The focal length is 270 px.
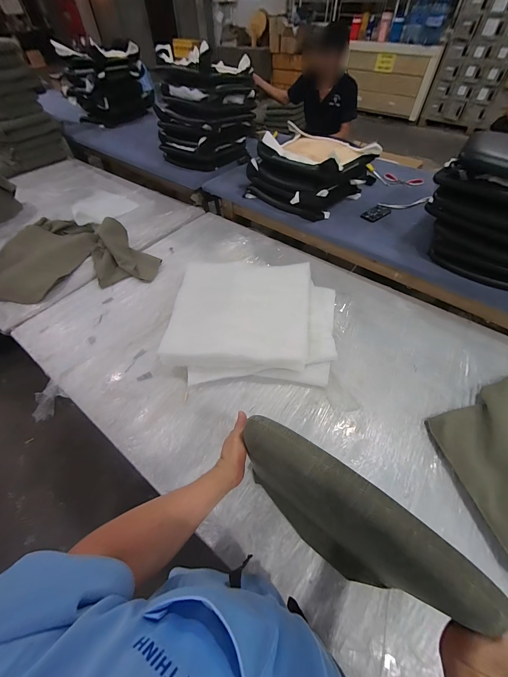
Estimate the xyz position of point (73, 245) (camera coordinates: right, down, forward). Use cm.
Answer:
(-97.2, -49.8, 143.3)

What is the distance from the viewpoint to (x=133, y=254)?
1388 millimetres

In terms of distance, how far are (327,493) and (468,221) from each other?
3.584ft

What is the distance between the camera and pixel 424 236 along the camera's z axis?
3.937 ft

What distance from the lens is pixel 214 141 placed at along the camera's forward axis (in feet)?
5.158

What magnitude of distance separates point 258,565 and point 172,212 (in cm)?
172.3

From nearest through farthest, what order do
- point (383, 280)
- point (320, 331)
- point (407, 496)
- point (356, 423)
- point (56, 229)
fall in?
point (407, 496) < point (356, 423) < point (320, 331) < point (383, 280) < point (56, 229)

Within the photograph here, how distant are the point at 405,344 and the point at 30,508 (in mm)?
1858

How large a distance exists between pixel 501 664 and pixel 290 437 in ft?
1.248

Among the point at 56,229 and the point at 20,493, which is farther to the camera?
the point at 56,229

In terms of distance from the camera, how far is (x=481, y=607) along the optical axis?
33.1 centimetres

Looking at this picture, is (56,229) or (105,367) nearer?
(105,367)

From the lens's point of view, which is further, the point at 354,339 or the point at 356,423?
the point at 354,339

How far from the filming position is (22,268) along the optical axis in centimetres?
126.0

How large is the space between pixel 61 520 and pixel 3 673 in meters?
1.529

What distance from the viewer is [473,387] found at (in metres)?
0.911

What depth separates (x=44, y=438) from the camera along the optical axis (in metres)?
1.418

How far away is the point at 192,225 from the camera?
1.529m

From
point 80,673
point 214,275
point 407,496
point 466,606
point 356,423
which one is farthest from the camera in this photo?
point 214,275

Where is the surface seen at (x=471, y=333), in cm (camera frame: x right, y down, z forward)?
(84.7, -2.1, 103.9)

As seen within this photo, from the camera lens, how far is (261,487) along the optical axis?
0.752 meters

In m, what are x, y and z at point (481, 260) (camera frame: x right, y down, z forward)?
(0.859, -0.294, 1.006)

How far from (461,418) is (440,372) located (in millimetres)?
180
